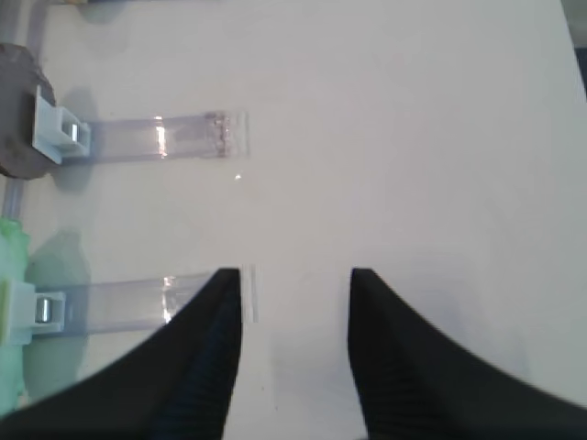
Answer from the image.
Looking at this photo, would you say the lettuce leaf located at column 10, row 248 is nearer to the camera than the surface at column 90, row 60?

yes

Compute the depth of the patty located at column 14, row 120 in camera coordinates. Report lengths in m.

0.280 metres

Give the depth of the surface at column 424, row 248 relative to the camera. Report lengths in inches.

12.8 inches

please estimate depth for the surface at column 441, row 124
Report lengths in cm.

35.4 centimetres

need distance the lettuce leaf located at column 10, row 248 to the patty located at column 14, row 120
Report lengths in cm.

7.9 centimetres

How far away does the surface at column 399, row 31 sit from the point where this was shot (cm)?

37.9 centimetres

